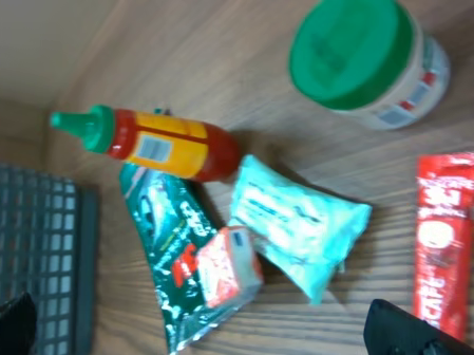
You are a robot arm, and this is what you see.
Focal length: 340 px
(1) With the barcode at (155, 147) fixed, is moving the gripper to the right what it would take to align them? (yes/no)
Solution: no
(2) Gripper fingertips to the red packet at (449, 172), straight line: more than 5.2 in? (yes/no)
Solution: yes
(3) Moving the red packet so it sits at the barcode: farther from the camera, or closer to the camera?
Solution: farther
